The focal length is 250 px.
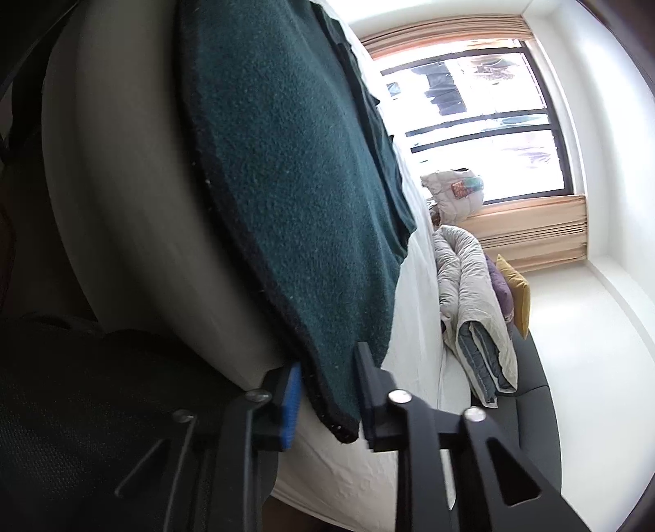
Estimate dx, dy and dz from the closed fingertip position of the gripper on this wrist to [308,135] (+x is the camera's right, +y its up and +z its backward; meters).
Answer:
(-0.013, 0.133, -0.014)

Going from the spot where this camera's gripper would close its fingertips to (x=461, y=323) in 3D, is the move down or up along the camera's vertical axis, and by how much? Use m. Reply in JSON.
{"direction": "down", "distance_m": 0.143}

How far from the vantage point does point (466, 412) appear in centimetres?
6.2

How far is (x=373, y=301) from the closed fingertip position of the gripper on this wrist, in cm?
7.0

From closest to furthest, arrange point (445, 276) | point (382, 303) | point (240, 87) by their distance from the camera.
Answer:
point (240, 87), point (382, 303), point (445, 276)

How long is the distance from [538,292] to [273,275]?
10.159 ft

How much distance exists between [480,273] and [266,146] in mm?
1274

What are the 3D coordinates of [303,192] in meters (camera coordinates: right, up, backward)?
(-0.013, 0.048, -0.129)

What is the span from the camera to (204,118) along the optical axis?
7.2 cm

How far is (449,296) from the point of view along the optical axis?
106.8 centimetres

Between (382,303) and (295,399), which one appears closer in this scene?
(295,399)

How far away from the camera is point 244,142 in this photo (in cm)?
9.3

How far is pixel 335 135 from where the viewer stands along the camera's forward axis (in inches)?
7.32

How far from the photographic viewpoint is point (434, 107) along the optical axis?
206.5 centimetres

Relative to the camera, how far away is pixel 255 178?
3.83 inches

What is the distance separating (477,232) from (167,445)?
111.11 inches

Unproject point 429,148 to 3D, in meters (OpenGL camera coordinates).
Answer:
(1.107, 1.443, -2.261)

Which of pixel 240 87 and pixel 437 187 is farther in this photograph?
pixel 437 187

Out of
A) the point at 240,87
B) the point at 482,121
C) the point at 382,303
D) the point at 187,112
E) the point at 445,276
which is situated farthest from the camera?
the point at 482,121

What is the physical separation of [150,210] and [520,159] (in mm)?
3326

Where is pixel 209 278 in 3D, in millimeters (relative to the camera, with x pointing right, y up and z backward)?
(-45, 1, -87)

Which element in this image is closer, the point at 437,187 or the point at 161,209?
the point at 161,209

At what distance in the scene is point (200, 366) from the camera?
96 millimetres

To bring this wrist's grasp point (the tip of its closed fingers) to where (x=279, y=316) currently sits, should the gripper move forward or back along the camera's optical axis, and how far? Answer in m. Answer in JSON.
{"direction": "back", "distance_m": 0.030}

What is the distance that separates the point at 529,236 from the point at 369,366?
3005 mm

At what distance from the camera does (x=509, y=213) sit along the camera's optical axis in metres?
2.012

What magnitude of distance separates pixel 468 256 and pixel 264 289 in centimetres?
140.9
